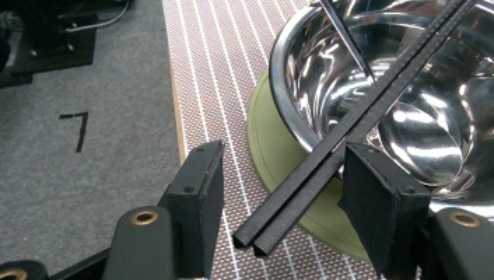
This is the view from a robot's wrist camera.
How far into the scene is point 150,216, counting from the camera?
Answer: about 2.6 in
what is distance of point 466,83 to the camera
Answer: about 6.6 in
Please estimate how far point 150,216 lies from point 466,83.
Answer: about 7.2 in
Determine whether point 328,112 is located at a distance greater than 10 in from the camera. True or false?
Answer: false
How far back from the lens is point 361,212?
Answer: about 3.2 in
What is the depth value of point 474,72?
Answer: about 6.4 in
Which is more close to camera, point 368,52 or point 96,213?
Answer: point 368,52
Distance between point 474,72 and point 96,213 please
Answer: about 36.6 in
